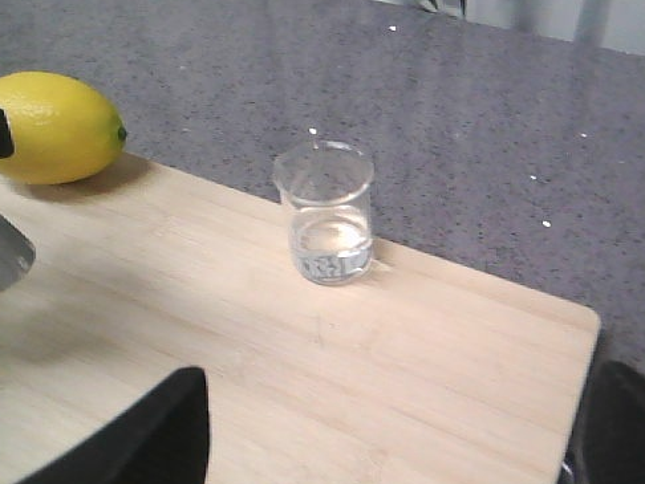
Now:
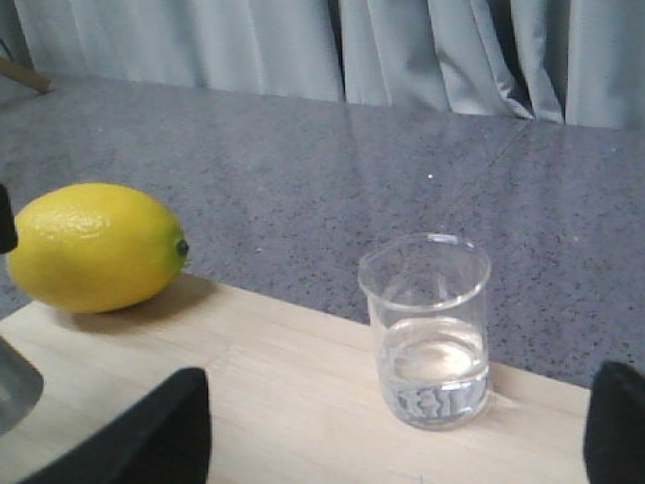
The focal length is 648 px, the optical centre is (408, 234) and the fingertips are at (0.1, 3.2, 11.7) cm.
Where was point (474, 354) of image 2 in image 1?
[361, 232]
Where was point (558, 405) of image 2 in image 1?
[421, 269]
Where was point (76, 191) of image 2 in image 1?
[23, 80]
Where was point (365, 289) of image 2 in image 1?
[277, 184]
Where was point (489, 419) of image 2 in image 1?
[369, 279]
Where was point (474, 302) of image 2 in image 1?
[361, 197]
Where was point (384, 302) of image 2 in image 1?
[292, 196]
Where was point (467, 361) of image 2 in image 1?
[356, 237]
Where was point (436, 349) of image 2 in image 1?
[333, 227]
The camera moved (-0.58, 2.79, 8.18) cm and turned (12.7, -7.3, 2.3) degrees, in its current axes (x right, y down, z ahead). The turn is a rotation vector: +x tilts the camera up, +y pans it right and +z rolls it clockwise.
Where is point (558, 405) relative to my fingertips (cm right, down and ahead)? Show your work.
Same point in image 1: (421, 269)
Lens distortion: small
Without the rotation = (421, 269) rotated by (-12.7, 7.3, -2.3) degrees = (511, 416)
Disparity in x = 511 - 558 = -47 px
Pixels from centre = 511 - 408 = 103 px
Depth = (focal length · move right - pixels from centre · move ahead) / disparity = (648 · (-0.58) - 103 · 8.18) / (-47) = (-375.84 - 842.54) / (-47) = -1218.38 / (-47) = 25.9 cm
Right of the camera = (x - centre x) · depth / focal length = (558 - 408) · 25.9 / 648 = 6.0 cm
Down from the camera = (y - centre y) · depth / focal length = (405 - 234) · 25.9 / 648 = 6.8 cm
From the fingertips = (right, down, depth) - fingertips = (6.0, 6.8, 25.9) - (0.1, 3.2, 11.7) = (5.9, 3.6, 14.2) cm
Between the fingers? no
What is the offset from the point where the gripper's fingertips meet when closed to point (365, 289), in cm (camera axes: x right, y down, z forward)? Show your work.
Same point in image 1: (277, 184)
Lens distortion: small
Without the rotation = (277, 184) rotated by (-12.7, 7.3, -2.3) degrees = (362, 332)
Disparity in y = 332 - 289 = 43 px
Pixels from centre = 332 - 234 = 98 px
Depth = (focal length · move down - pixels from centre · move ahead) / disparity = (648 · 2.79 - 98 · 8.18) / 43 = (1807.92 - 801.64) / 43 = 1006.28 / 43 = 23.4 cm
Right of the camera = (x - centre x) · depth / focal length = (365 - 408) · 23.4 / 648 = -1.6 cm
Down from the camera = (y - centre y) · depth / focal length = (289 - 234) · 23.4 / 648 = 2.0 cm
From the fingertips = (right, down, depth) - fingertips = (-1.6, 2.0, 23.4) - (0.1, 3.2, 11.7) = (-1.7, -1.2, 11.7) cm
Between the fingers? no
